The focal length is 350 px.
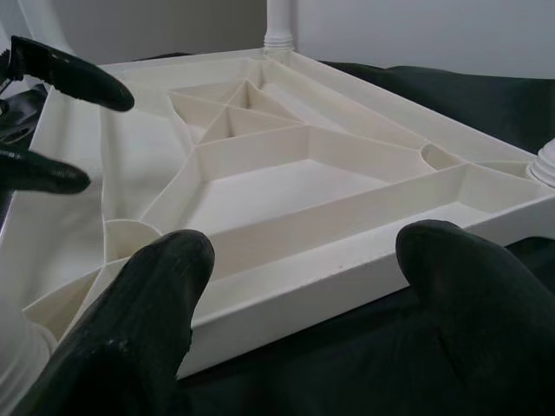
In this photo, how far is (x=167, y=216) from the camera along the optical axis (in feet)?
0.699

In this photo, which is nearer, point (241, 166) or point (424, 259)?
point (424, 259)

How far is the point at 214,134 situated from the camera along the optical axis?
0.992 ft

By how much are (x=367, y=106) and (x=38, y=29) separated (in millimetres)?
415

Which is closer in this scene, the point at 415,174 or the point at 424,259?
the point at 424,259

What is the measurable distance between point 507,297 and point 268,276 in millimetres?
131

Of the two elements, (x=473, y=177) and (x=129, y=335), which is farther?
(x=473, y=177)

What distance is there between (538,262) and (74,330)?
208 mm

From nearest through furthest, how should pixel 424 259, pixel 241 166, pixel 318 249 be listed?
pixel 424 259, pixel 318 249, pixel 241 166

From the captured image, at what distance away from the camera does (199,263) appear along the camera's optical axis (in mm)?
90

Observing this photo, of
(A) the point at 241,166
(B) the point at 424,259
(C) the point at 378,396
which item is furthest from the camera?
(A) the point at 241,166

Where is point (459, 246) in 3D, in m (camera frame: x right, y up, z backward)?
(0.040, -0.009, -0.076)

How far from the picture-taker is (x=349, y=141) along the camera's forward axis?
0.899 ft

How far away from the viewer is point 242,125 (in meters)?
0.318

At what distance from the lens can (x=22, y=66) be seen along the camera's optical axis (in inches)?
8.07

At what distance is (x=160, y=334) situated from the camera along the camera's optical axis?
2.58 inches

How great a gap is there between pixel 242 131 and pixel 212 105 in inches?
2.02

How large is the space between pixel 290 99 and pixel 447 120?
0.202 metres

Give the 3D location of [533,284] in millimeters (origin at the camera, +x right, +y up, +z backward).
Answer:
(47, -15, -64)

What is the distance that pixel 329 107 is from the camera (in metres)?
0.364

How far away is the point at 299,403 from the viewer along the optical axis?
137 millimetres

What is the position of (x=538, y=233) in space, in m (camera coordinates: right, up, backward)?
(0.141, -0.016, -0.190)

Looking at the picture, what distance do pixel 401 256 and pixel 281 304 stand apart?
0.199ft
